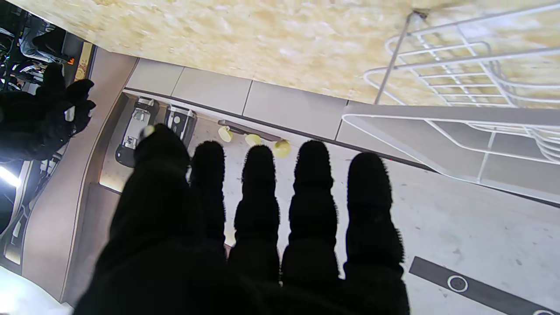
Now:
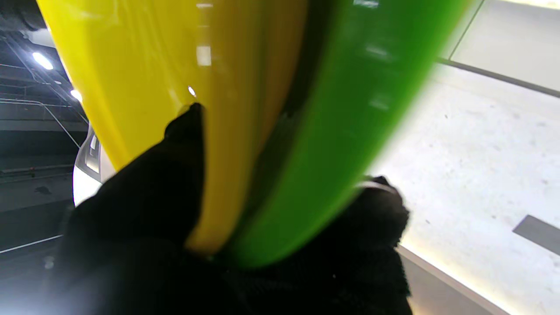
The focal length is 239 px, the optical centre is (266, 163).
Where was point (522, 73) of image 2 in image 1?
[384, 148]
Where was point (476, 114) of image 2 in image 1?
hidden
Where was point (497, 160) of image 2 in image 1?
hidden
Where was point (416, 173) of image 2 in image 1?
hidden
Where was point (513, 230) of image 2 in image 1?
[411, 270]
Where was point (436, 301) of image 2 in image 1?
out of view
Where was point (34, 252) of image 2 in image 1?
out of view
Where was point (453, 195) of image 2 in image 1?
hidden
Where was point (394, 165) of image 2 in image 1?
hidden
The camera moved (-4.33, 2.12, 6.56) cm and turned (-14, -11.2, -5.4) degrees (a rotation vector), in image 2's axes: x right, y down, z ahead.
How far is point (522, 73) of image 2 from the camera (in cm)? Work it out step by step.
Same point in image 1: (384, 148)
Lens distortion: too large to triangulate
Depth ≈ 34.7 cm
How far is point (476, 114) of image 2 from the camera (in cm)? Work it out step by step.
Same point in image 1: hidden, so can't triangulate
Depth ≈ 39.0 cm
